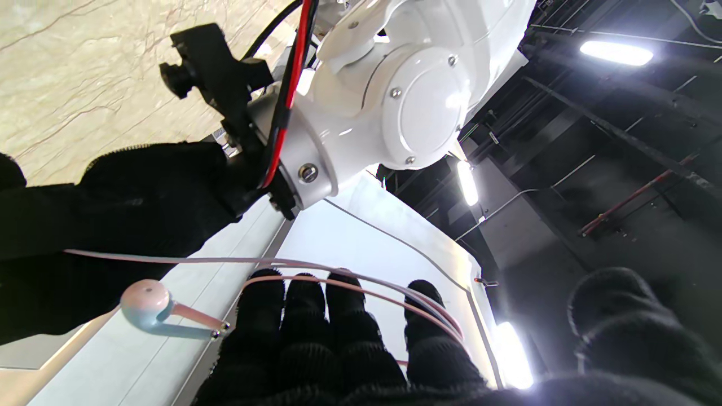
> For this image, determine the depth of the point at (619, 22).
Approximately 11.4 feet.
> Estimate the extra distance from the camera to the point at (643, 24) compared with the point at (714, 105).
Approximately 2.6 feet.
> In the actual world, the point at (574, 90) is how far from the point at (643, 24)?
Approximately 2.8 feet.
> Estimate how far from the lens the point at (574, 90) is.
Approximately 12.2 feet.
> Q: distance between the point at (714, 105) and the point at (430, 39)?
Approximately 11.9 feet.
